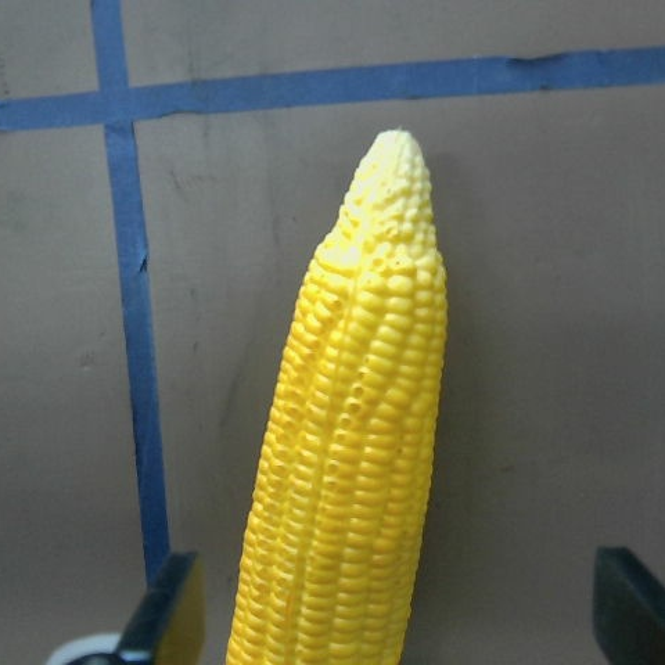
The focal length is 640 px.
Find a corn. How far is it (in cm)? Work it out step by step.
Location: (341, 492)
Endpoints: (276, 391), (435, 416)
Apparent span = sqrt((435 - 276)**2 + (416 - 391)**2) = 161 px
Physical span ~ 4.3 cm
Depth = focal length * physical span / apparent span = 640 * 4.3 / 161 = 17.1 cm
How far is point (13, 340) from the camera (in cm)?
22.1
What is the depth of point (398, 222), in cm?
16.2
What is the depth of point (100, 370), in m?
0.218
